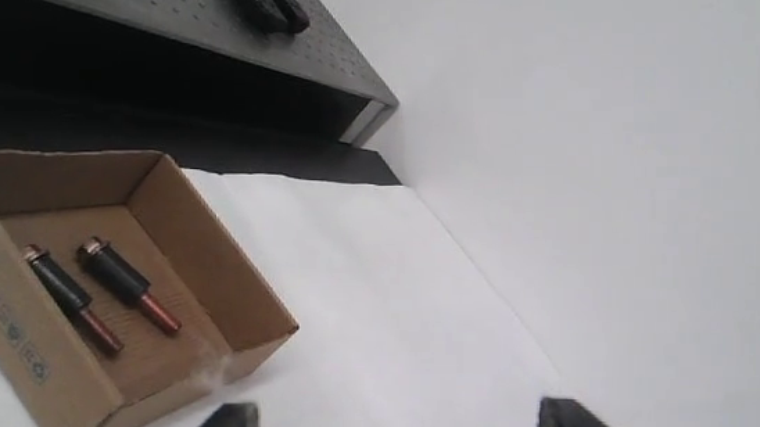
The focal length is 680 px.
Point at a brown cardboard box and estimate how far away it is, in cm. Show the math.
Location: (9, 198)
Edge pixels: (15, 151), (187, 403)
Apparent span = sqrt((187 - 15)^2 + (403 - 151)^2) = 305 px
Real span ≈ 15.5 cm
Depth = focal length * real span / apparent span = 680 * 15.5 / 305 = 34.6 cm
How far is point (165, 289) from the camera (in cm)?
42.5
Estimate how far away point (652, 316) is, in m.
0.709
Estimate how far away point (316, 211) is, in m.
0.628
